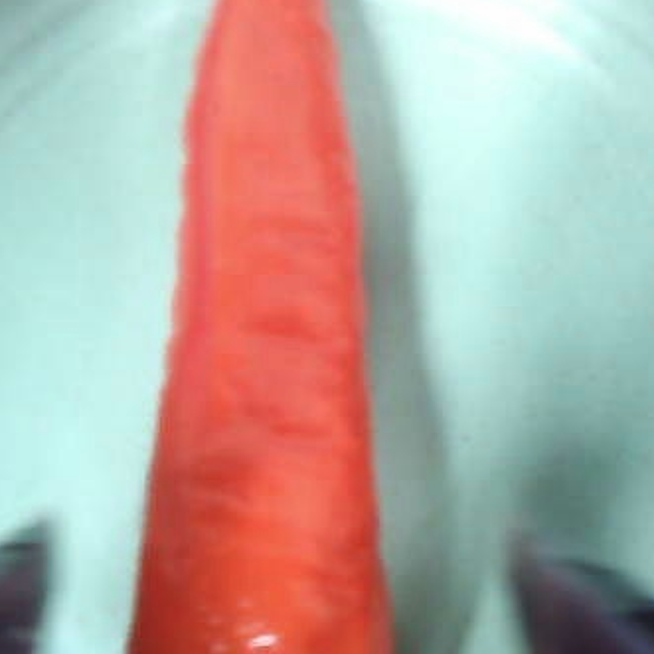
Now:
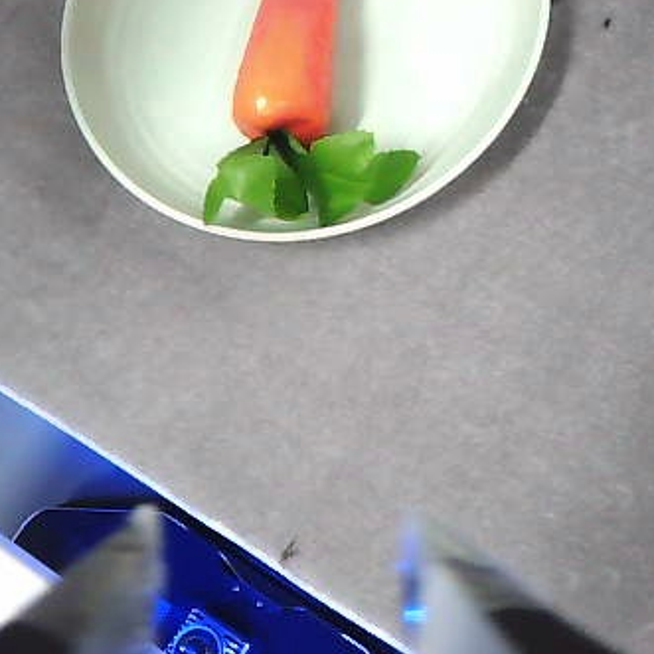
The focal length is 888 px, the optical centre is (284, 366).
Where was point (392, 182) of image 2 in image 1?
out of view
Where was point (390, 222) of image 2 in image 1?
out of view
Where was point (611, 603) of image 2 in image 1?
out of view
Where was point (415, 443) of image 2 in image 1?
out of view
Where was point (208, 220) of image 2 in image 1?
out of view
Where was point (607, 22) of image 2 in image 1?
out of view
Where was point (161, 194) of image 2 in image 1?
out of view
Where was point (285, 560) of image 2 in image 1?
out of view
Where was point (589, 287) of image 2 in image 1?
out of view
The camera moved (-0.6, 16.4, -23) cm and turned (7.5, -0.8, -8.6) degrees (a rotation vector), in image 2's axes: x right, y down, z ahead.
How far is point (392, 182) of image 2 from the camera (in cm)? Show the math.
Same point in image 1: out of view, so can't triangulate
Estimated depth ≈ 33.8 cm
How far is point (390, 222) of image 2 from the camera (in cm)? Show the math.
Same point in image 1: out of view, so can't triangulate
Estimated depth ≈ 35.8 cm
